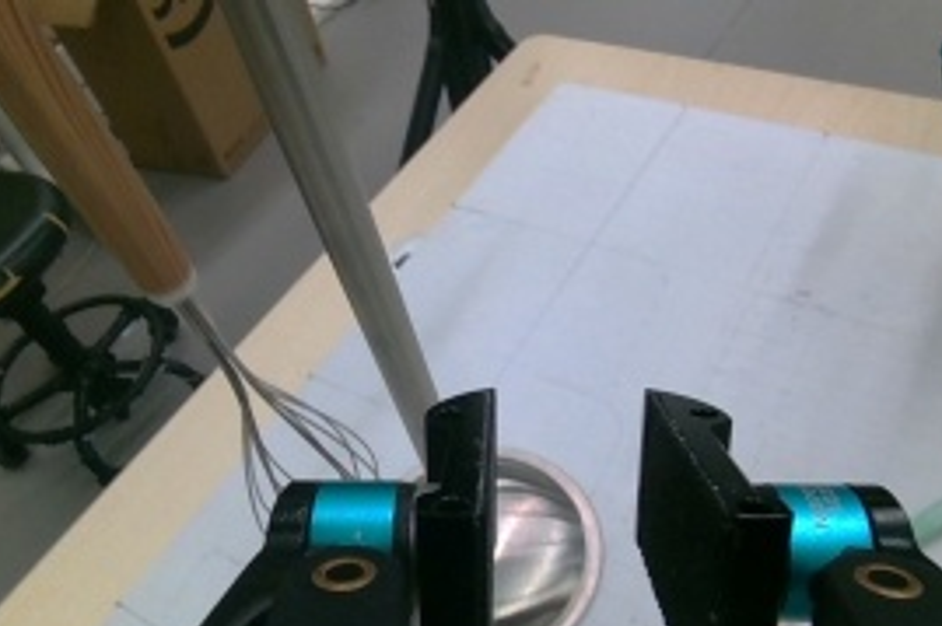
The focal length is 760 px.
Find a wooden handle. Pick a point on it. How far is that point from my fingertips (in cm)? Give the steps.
Where the fingertips would meet: at (562, 469), depth ≈ 11.4 cm
Wooden handle: at (36, 96), depth ≈ 17.0 cm
Ahead = object depth - fingertip depth = 17.0 - 11.4 = 5.6 cm
Right of the fingertips ≈ -11.4 cm
Down from the fingertips ≈ -8.0 cm
Total distance = √(ahead² + right² + down²) = √(5.6² + (-11.4)² + (-8.0)²) = 15.0 cm
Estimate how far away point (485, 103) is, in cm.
75.4
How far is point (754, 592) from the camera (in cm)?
7.9
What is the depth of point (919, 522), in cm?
42.7
